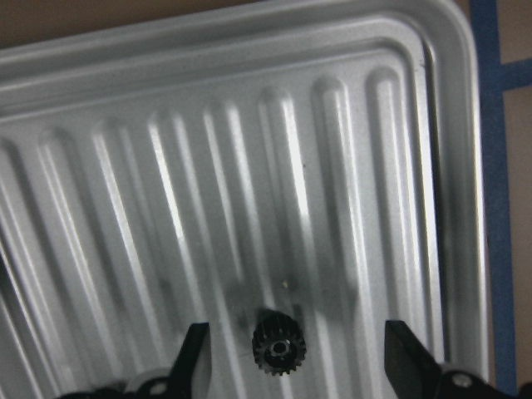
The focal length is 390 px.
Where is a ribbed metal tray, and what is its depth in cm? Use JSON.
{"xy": [217, 166], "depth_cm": 14.7}
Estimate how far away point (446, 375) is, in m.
0.110
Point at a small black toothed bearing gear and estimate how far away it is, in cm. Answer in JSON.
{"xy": [279, 348], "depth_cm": 15.9}
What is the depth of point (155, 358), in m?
0.166
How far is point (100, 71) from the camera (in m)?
0.135
